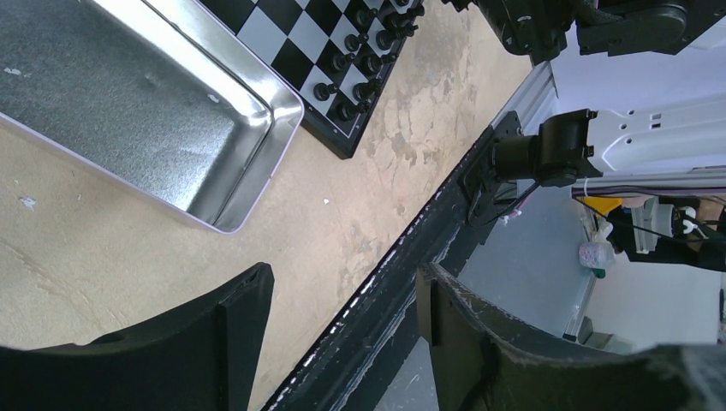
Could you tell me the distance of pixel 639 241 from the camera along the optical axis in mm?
1284

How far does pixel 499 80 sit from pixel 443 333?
56.8 cm

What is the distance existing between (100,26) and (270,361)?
0.27 meters

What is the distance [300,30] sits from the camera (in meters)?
0.31

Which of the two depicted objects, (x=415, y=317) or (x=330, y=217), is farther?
(x=415, y=317)

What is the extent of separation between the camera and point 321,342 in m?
0.35

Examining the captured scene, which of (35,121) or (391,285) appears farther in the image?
(391,285)

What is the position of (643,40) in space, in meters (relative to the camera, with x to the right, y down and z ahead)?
(0.169, -0.103, 0.223)

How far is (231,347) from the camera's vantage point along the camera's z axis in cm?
10.1

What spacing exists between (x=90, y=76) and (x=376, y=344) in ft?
1.10

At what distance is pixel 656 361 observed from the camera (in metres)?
0.04

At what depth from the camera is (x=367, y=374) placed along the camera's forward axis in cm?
38.5

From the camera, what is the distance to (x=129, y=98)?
0.24 m

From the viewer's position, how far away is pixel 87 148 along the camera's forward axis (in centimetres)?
22.1

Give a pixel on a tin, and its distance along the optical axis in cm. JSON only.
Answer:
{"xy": [128, 94], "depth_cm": 23.5}

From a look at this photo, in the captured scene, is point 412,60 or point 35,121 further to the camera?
point 412,60

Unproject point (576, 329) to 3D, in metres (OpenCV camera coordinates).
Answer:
(0.474, 0.273, 0.831)

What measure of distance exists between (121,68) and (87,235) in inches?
4.20
